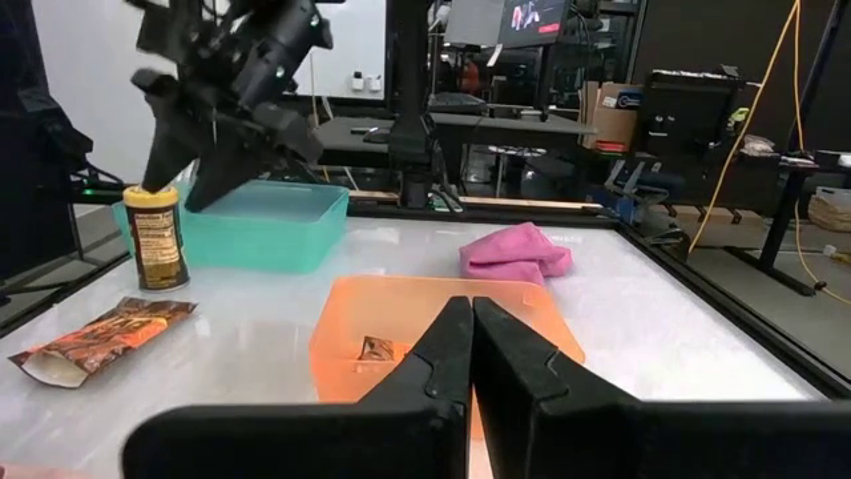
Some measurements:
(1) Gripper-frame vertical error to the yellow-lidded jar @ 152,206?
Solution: down by 2.3 inches
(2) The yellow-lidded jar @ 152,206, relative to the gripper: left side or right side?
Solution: left
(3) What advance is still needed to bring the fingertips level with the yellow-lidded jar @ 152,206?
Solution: 11.9 inches
